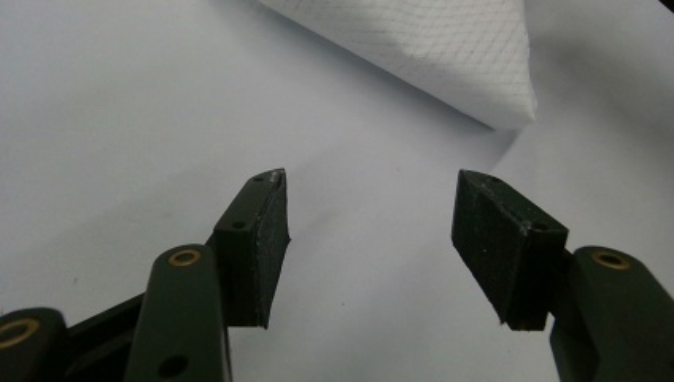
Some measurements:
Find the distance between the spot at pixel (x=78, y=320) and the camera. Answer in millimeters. 119
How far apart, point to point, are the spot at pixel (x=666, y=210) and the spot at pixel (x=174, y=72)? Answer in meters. 0.327
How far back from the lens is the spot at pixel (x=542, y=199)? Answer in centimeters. 20.8
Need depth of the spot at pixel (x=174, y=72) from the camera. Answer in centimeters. 16.7
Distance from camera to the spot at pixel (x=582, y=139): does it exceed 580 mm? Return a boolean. False
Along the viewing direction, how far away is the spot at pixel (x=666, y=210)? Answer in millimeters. 240
